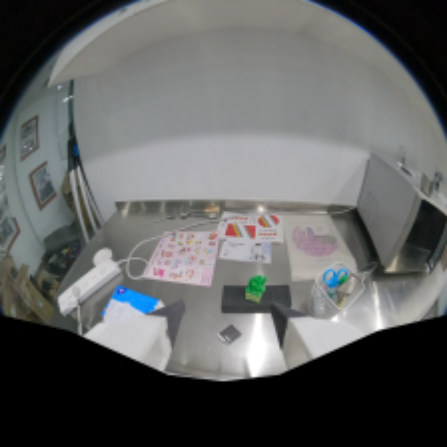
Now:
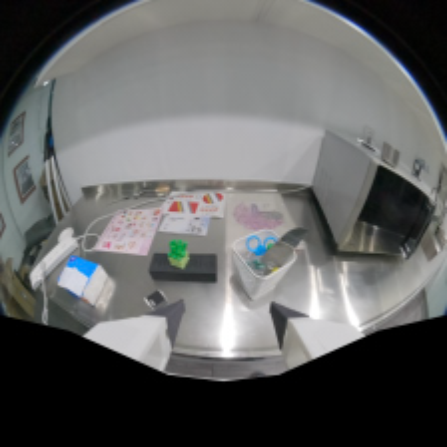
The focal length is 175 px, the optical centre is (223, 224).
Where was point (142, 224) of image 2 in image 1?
[198, 250]
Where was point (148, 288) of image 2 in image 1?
[218, 321]
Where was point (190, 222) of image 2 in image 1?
[252, 248]
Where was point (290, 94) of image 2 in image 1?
[340, 116]
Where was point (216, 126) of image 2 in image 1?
[272, 146]
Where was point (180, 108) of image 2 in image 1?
[234, 124]
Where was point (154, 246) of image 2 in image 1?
[218, 275]
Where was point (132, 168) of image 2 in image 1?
[178, 186]
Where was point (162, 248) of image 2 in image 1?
[229, 279]
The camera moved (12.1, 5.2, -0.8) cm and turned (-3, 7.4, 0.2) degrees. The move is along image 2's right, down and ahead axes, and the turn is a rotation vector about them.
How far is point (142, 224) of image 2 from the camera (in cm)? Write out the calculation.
In image 1: (198, 250)
Lens distortion: too large to triangulate
Depth ≈ 53.4 cm
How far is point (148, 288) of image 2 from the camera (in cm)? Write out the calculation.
In image 1: (218, 321)
Lens distortion: too large to triangulate
Depth ≈ 36.2 cm
